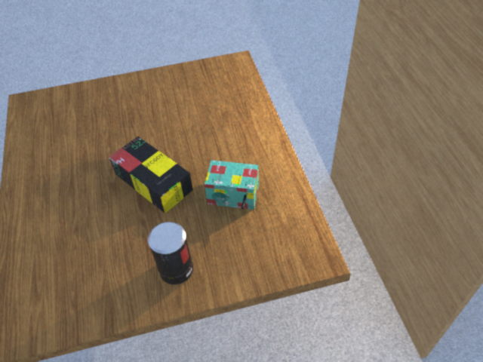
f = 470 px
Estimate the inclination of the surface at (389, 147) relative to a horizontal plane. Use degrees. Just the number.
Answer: 90
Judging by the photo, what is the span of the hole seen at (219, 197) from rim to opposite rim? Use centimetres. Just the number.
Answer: 3.5
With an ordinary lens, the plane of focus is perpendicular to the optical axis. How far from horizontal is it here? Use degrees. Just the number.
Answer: 40
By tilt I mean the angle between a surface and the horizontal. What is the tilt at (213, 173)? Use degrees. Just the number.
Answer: 0
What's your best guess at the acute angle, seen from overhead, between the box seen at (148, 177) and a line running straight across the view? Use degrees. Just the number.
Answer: 42
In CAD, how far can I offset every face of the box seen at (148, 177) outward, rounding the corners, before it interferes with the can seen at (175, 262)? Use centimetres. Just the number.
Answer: 10.8
